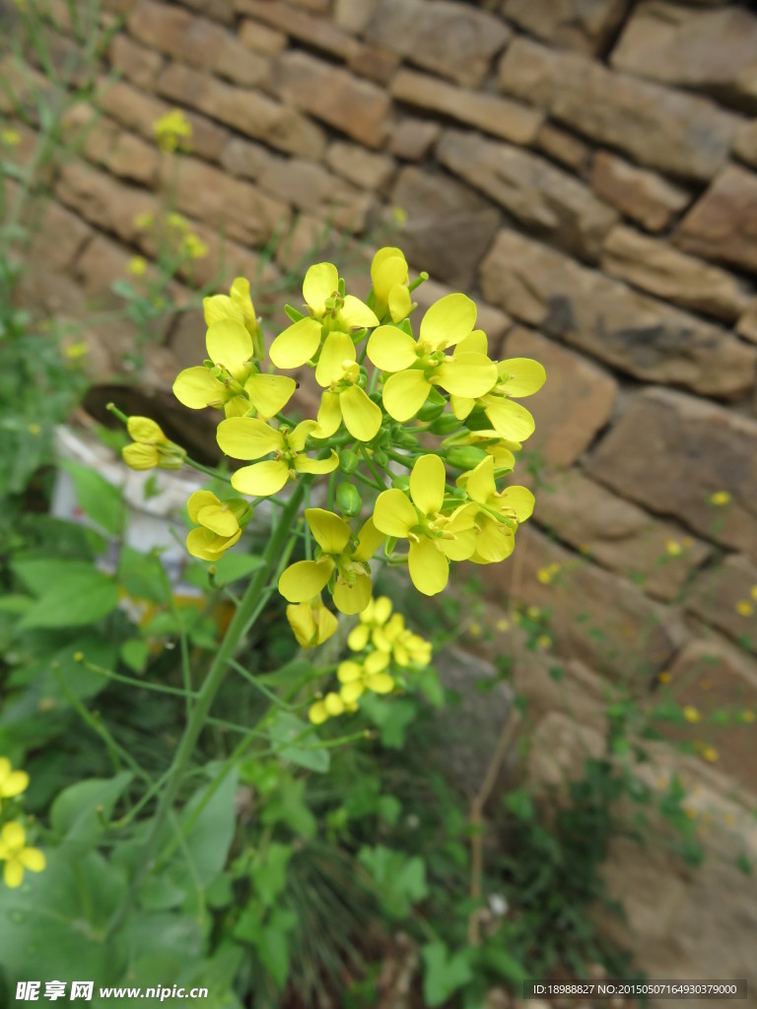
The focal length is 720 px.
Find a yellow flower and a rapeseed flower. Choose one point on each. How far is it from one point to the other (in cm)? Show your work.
Yellow flower: at (427, 524), depth ~ 9.8 cm
Rapeseed flower: at (233, 376), depth ~ 10.4 cm
Difference across the image ~ 3.5 cm
Depth difference = 10.4 - 9.8 = 0.6 cm
Straight-line distance = sqrt(difference across the image**2 + depth difference**2) = sqrt(3.5**2 + 0.6**2) = 3.6 cm
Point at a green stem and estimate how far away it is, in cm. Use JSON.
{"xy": [208, 699], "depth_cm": 12.7}
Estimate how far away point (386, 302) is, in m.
0.11
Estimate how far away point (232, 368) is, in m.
0.10
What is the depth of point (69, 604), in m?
0.19
